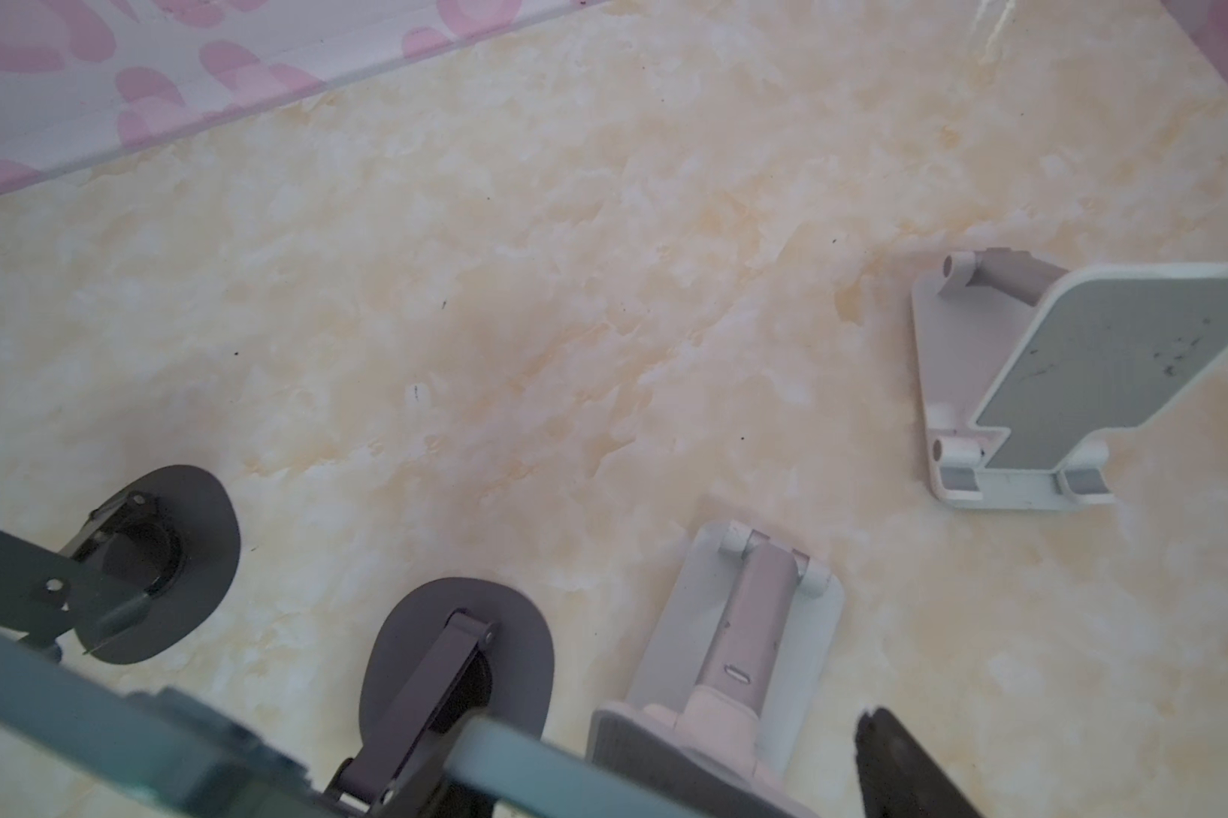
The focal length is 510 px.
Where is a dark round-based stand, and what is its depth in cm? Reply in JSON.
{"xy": [175, 555], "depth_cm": 23.7}
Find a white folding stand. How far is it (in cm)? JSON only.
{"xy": [1057, 354], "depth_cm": 16.2}
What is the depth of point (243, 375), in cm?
26.6
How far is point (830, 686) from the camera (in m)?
0.21
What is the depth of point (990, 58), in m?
0.29
